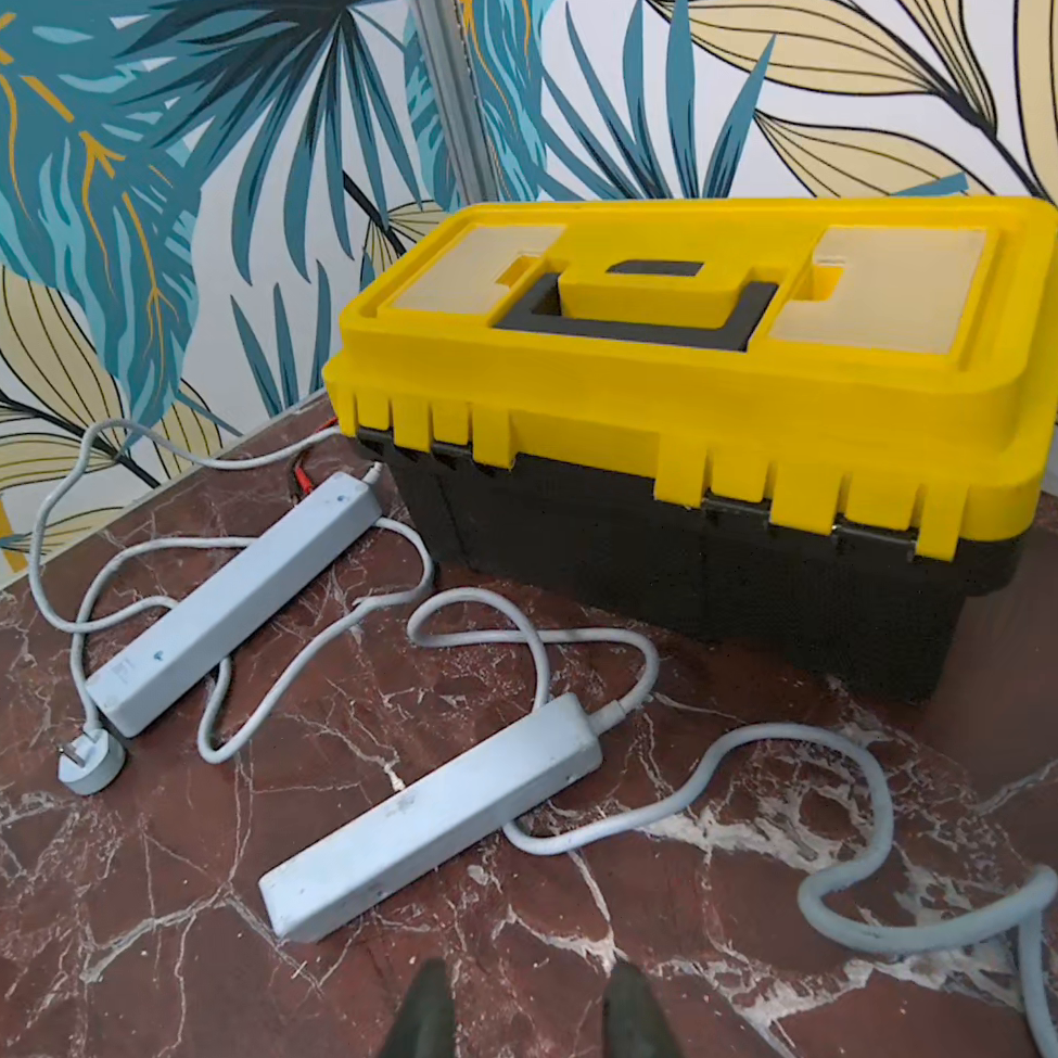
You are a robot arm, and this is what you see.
If the camera swivels sideways, in which direction, right or left, does the yellow toolbox @ (711, 417) get centred before it is lost?
Answer: right
If the left and right halves of the photo were swapped, would the white plug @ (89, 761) end up in the left half?
Answer: no
Told to pick the object farther right in the photo, which should the robot choose: the white adapter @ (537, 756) or the white plug?
Answer: the white adapter
